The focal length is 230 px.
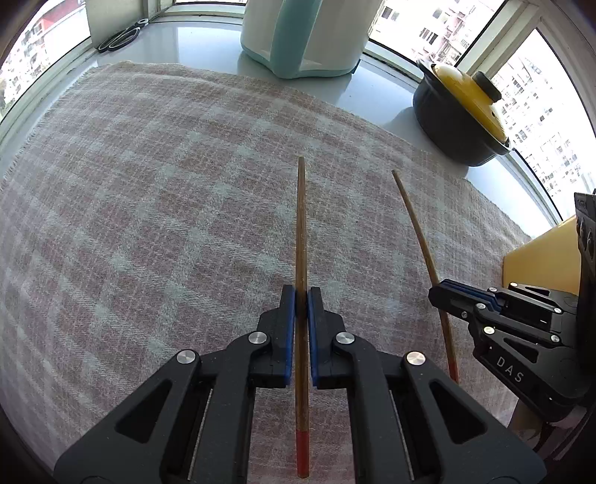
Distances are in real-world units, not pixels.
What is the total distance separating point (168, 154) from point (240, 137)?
0.202ft

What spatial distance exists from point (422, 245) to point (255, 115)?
0.625ft

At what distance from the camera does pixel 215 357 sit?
0.231ft

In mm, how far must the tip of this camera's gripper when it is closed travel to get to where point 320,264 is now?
32

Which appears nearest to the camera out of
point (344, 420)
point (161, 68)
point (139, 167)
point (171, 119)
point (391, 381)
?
point (391, 381)

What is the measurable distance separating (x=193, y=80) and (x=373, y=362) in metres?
0.281

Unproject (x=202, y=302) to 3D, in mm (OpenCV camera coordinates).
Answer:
(-59, 41, 127)

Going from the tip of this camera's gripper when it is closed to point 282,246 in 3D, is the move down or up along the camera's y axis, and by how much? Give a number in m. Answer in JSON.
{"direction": "up", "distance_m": 0.027}

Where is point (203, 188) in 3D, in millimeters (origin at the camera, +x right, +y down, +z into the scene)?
(-69, -34, 153)

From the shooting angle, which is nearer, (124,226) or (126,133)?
(124,226)

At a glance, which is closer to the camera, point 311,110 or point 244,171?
point 244,171

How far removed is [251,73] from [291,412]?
321 millimetres

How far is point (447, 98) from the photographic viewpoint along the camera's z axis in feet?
0.618

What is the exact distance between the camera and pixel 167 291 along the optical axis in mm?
123

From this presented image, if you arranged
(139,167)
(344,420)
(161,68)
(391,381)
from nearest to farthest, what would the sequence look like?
1. (391,381)
2. (344,420)
3. (139,167)
4. (161,68)

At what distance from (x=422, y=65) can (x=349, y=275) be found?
26.9 centimetres

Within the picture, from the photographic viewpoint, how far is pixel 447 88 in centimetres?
18.3

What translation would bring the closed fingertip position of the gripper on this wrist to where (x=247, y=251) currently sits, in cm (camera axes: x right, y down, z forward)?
(-3.3, -2.4, 1.5)

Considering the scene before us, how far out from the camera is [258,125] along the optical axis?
184 mm

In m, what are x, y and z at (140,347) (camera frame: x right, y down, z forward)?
(-0.099, 0.070, 0.106)

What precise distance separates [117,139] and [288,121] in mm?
164

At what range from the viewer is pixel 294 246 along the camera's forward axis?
154 millimetres

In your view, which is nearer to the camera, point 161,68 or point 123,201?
point 123,201

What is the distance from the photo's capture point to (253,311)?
0.438 ft

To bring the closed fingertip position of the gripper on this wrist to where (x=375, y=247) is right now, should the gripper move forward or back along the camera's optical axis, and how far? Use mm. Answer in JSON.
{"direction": "forward", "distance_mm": 39}

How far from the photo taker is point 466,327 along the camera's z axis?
0.166m

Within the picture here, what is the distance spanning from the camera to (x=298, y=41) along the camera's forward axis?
15.1cm
